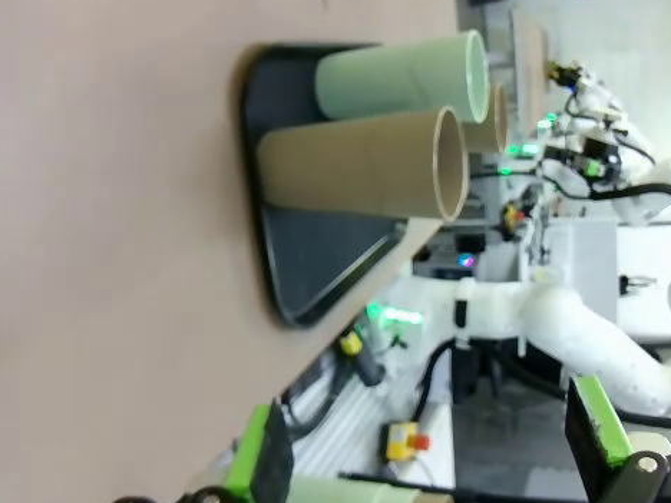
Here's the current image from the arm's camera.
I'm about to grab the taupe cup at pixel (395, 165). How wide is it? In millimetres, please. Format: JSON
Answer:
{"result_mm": 71}
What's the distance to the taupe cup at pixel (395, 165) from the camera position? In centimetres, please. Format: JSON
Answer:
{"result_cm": 36.4}
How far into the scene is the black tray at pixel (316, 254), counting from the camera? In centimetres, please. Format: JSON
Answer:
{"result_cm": 51.8}
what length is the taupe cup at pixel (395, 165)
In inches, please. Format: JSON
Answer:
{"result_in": 6.6}
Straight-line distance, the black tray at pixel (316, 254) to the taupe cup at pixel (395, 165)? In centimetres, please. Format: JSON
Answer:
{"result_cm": 18.7}
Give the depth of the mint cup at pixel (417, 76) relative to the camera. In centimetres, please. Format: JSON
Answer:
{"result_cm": 46.0}
